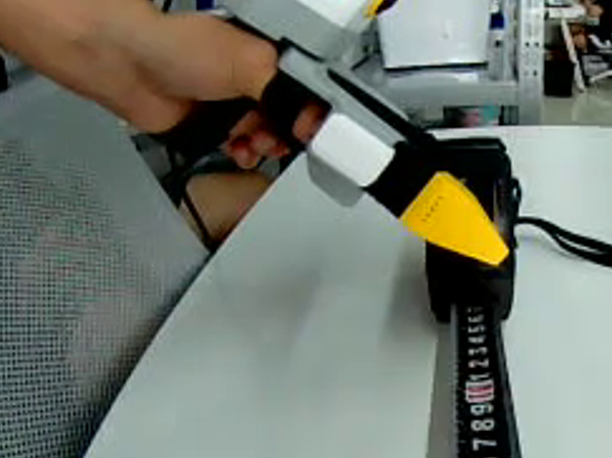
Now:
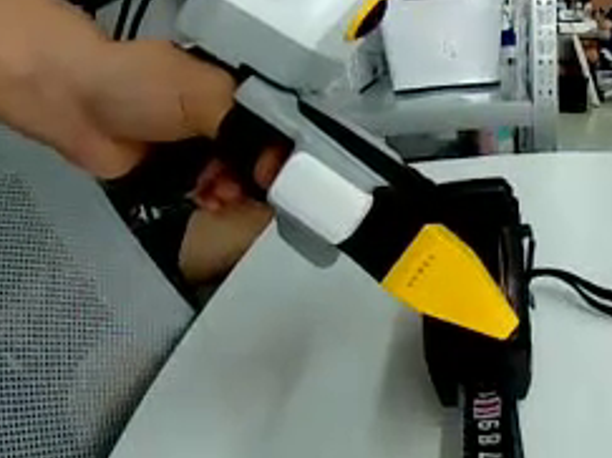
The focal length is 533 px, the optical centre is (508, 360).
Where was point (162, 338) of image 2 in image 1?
[178, 277]
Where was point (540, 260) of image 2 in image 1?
[523, 210]
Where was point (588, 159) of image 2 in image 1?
[576, 132]
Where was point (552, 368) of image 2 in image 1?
[534, 302]
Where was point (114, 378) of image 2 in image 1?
[133, 312]
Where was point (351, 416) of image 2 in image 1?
[356, 335]
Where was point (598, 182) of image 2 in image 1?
[578, 153]
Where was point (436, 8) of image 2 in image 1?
out of view
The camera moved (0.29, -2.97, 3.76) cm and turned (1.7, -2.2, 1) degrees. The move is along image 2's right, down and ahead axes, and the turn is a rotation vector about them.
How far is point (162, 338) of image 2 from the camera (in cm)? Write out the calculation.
Match in image 1: (178, 277)
Lens distortion: too large to triangulate
Depth ≈ 30.1 cm
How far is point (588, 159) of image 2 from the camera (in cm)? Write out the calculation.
Match in image 1: (576, 132)
Lens distortion: too large to triangulate
Depth ≈ 52.4 cm
